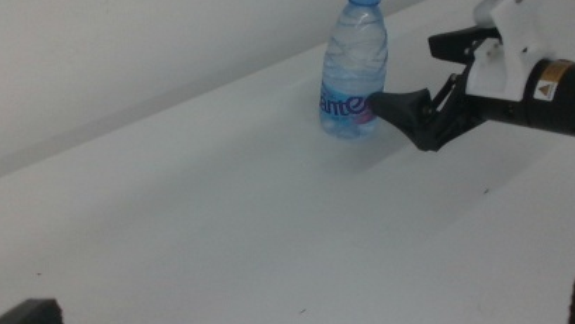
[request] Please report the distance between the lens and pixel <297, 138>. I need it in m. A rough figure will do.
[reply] 0.66 m.
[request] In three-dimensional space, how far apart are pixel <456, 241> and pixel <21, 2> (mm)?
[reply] 448 mm.
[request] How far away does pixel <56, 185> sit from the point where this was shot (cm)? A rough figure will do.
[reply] 62 cm.
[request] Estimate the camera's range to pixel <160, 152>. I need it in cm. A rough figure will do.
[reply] 65 cm.
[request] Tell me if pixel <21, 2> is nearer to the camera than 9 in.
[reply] Nope.
